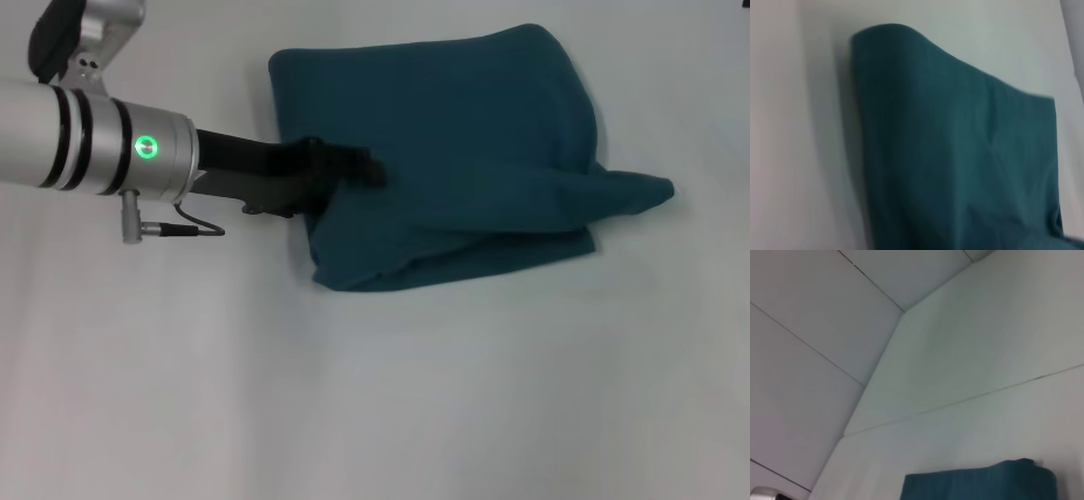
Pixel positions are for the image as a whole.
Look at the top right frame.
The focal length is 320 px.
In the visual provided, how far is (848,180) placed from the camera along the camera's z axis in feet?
0.59

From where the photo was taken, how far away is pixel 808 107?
0.566ft

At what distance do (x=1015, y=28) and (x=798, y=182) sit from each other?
1.356ft

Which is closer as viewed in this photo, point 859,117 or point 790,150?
point 790,150

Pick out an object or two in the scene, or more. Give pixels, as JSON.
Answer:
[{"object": "shirt", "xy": [958, 166]}]

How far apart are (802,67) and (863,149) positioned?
0.06 m

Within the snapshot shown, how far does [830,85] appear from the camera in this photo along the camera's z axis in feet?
0.61

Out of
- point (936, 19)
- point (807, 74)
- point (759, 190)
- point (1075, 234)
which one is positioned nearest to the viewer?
point (759, 190)

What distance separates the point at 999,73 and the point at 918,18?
150 mm

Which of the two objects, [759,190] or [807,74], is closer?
[759,190]

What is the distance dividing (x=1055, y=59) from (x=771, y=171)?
0.59m

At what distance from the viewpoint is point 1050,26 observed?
65.0cm

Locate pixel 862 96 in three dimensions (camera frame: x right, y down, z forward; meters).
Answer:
(-0.031, -0.019, 0.193)

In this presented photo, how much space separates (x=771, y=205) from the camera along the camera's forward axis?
0.478ft

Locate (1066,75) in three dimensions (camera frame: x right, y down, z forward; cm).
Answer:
(30.9, -10.6, 65.2)

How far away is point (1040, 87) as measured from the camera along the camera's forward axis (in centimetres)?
50.0

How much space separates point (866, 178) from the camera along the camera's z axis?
190 mm

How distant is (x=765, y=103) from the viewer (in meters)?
0.15
